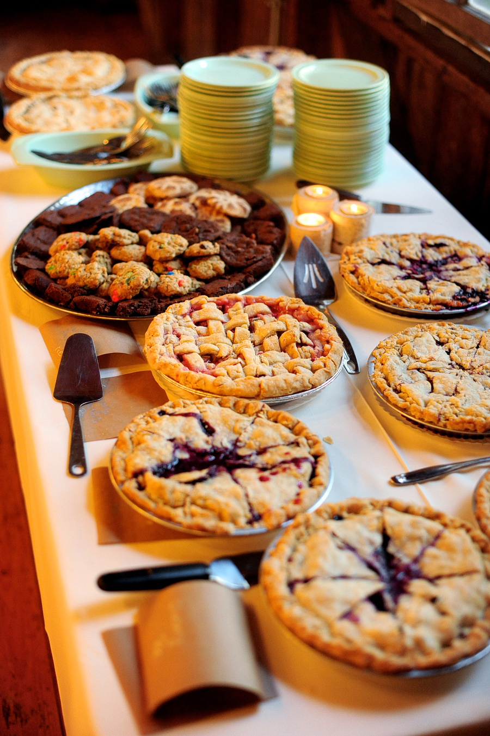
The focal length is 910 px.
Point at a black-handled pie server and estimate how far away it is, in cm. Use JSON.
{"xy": [78, 391], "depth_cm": 109.2}
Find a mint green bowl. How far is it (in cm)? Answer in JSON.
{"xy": [83, 141], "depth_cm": 166.5}
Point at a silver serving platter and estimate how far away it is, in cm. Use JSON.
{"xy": [108, 187], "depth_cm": 151.0}
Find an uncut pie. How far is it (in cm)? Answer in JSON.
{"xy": [220, 464], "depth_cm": 96.4}
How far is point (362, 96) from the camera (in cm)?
148.4
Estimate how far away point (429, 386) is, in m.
1.076
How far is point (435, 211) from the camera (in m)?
1.543
